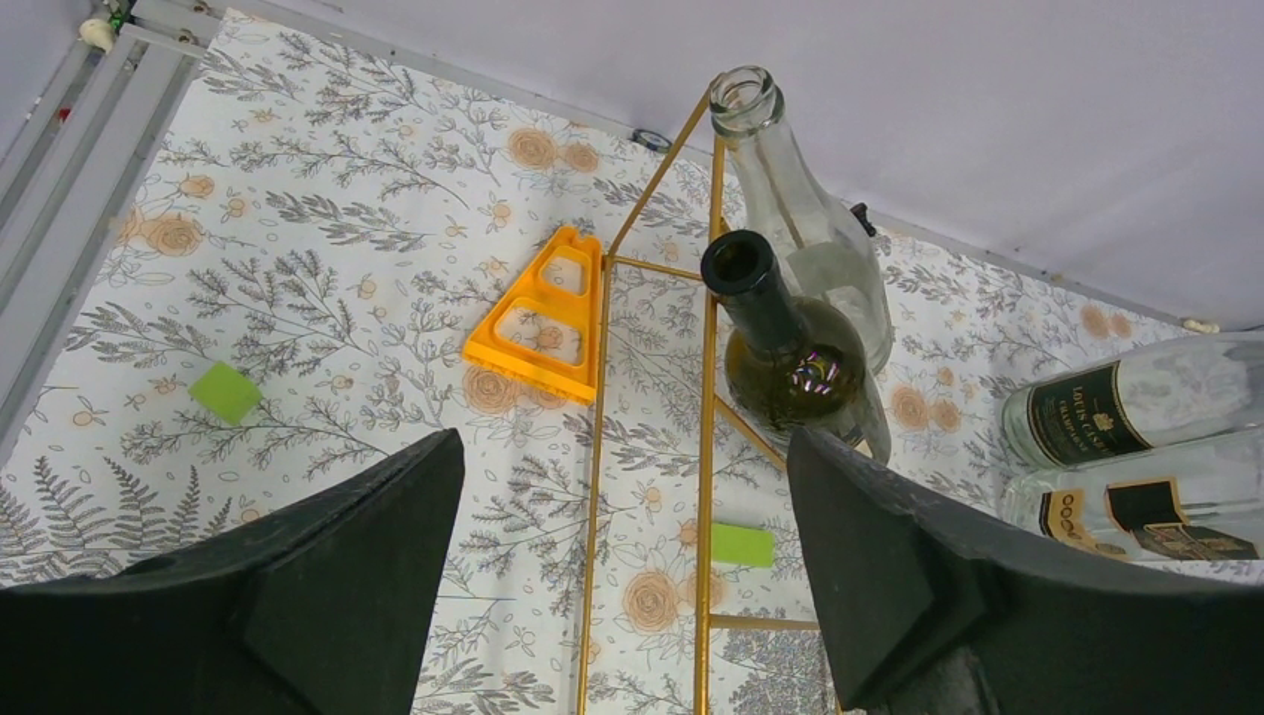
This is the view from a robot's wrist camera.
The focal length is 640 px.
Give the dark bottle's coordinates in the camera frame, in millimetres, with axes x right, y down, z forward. 81, 8, 314
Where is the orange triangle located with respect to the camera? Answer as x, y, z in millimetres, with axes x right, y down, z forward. -71, -49, 466
